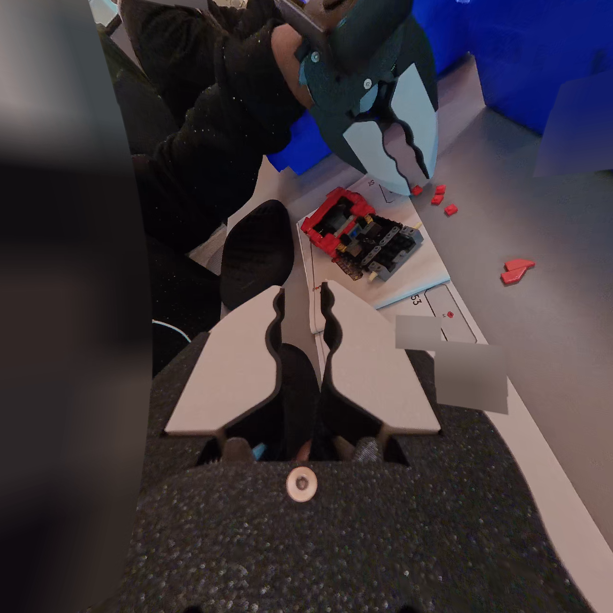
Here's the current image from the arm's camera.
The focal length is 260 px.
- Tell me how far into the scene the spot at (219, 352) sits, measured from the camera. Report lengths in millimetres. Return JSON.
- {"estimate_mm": 85}
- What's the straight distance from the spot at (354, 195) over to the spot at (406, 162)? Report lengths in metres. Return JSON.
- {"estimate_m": 0.079}
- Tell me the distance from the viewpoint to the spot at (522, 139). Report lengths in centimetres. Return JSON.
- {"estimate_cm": 22.1}
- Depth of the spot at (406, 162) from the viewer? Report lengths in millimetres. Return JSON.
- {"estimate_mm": 291}
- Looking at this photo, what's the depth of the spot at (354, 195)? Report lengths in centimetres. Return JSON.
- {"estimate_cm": 27.3}
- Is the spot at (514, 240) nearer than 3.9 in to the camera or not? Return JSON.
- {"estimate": false}
